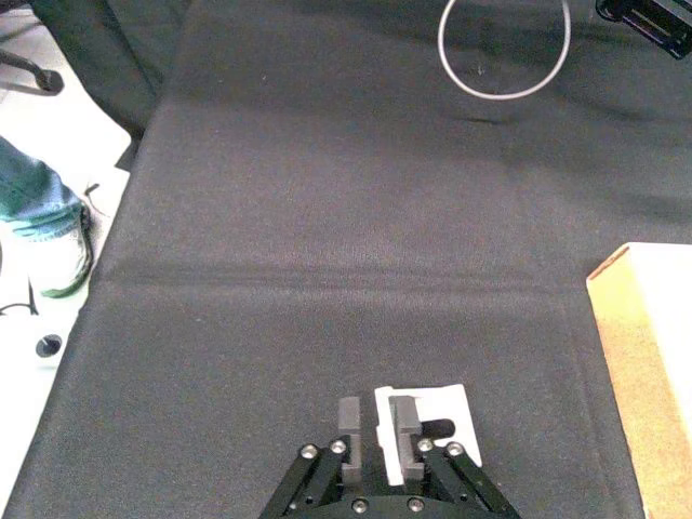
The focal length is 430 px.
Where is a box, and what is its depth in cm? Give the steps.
Position in the image: (649, 358)
Opposite edges: (639, 243), (639, 486)
Size in pixels = 486 − 243 = 243 px
Real size ≈ 11.3 cm
Depth = focal length × real size / size in pixels = 430 × 11.3 / 243 = 20.0 cm
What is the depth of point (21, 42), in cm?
139.0
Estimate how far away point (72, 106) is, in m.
1.269
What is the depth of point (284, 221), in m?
0.251
